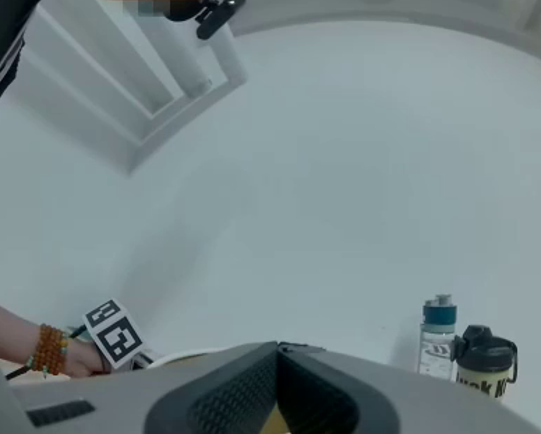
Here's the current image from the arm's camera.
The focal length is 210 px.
What's the 3D distance the spot at 197,250 to the spot at 308,381? around 63.2 cm
What's the 3D distance the spot at 406,254 to the spot at 339,332? around 26.7 cm
Could you estimate how far the spot at 161,247 is from the camera? around 69.0 cm
Checking: how far is the spot at 105,150 from the spot at 161,247? around 54.6 cm
Could you estimate how far the spot at 197,250 is from the camera? around 64.5 cm
Find the distance between the spot at 339,332 and the camera. around 46.0 cm
Depth-wise, which is further back, the spot at 105,150 or the spot at 406,254? the spot at 105,150
Along the viewing direction, how far away is the spot at 308,381? around 6.6 cm
